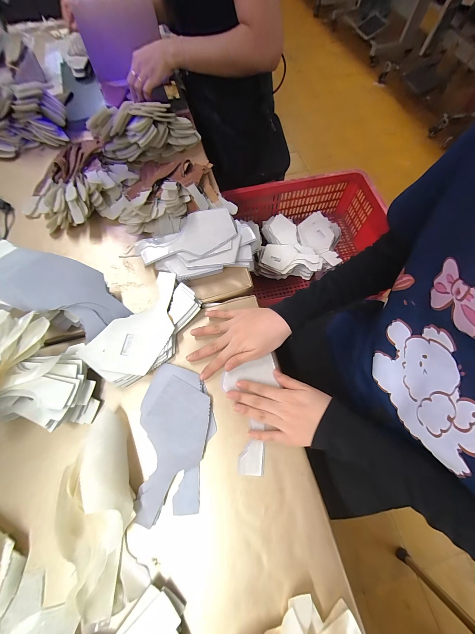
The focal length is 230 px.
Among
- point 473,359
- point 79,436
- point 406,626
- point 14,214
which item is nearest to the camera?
point 473,359

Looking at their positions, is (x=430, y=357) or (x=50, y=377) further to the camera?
(x=50, y=377)

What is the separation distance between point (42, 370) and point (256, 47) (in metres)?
0.755

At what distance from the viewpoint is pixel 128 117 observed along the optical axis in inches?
19.04

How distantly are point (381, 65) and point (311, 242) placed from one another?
6.875 feet

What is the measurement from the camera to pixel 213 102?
0.685 metres

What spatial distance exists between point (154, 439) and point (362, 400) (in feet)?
1.073

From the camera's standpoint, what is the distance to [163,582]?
28.4 centimetres

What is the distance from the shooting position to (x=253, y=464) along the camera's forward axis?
32.9 centimetres

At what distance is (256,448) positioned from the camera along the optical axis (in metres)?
0.336

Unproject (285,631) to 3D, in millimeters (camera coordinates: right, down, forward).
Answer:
(52, 338, 253)

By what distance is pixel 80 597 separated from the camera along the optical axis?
25.6cm

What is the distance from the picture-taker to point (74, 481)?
307mm

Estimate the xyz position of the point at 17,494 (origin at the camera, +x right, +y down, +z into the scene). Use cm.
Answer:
(-30.1, 24.3, 32.1)

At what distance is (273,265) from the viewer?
30.16 inches

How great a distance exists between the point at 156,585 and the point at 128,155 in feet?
2.401

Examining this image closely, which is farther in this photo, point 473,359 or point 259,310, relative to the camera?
point 259,310

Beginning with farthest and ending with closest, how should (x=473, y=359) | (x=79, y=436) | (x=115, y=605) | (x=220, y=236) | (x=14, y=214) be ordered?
(x=14, y=214) → (x=220, y=236) → (x=79, y=436) → (x=115, y=605) → (x=473, y=359)

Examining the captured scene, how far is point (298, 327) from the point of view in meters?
0.372

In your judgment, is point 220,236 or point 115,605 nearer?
point 115,605

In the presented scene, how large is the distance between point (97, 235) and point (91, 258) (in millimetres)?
58

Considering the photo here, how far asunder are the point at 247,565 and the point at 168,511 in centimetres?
11.8

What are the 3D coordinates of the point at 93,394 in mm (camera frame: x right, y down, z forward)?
(-222, 119, 361)
